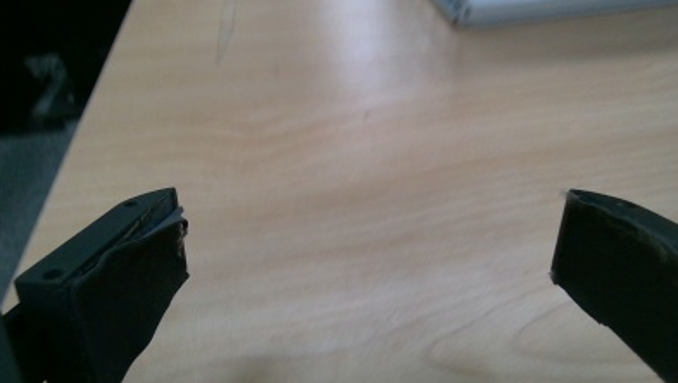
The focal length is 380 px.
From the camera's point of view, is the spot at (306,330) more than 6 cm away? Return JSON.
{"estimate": true}
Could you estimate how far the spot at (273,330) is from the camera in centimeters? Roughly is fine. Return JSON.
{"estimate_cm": 14}
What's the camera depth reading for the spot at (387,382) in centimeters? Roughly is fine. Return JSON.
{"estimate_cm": 13}
